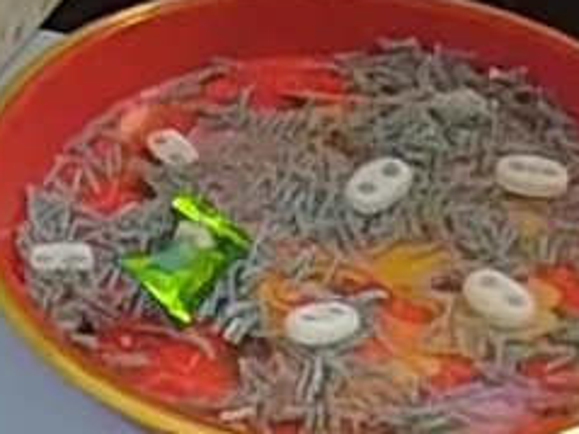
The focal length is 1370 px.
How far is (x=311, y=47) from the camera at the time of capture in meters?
0.496

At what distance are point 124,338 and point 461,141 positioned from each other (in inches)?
5.63

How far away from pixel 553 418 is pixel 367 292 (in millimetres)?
68

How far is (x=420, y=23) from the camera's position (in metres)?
0.493

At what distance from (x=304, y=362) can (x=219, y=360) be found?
0.023 meters

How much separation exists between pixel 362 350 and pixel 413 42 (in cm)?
15.2

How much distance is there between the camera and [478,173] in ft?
1.464

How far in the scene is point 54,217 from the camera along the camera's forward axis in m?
0.416

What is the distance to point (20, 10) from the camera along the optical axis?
0.479 meters

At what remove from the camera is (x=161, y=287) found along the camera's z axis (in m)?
0.378

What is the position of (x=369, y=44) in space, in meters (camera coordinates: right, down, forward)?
(0.028, -0.061, 0.495)

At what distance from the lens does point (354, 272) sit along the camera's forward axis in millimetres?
409

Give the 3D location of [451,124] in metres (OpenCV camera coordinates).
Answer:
(0.054, -0.031, 0.463)

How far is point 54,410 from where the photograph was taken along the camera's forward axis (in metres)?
0.359

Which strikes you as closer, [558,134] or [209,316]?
[209,316]

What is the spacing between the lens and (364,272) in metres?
0.409

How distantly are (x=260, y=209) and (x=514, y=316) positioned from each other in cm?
8.6

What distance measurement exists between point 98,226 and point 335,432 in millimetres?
105

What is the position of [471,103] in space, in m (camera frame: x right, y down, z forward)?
(0.062, -0.039, 0.476)

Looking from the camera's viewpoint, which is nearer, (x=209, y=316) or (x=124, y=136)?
(x=209, y=316)
